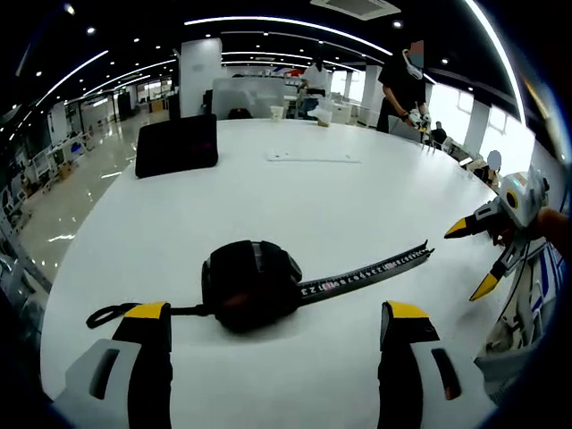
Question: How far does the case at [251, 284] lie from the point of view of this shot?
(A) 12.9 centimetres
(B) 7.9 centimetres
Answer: (A) 12.9 centimetres

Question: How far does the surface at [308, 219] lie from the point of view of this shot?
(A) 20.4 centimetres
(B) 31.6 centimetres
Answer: (B) 31.6 centimetres

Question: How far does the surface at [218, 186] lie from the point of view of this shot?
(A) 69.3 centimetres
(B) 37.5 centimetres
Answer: (B) 37.5 centimetres

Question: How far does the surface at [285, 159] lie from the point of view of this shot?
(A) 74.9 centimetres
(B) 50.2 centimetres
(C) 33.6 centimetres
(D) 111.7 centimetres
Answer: (B) 50.2 centimetres

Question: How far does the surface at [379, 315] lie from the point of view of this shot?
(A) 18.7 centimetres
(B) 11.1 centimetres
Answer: (A) 18.7 centimetres

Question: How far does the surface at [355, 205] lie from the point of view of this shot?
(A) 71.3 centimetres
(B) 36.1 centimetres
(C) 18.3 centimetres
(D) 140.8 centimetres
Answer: (B) 36.1 centimetres

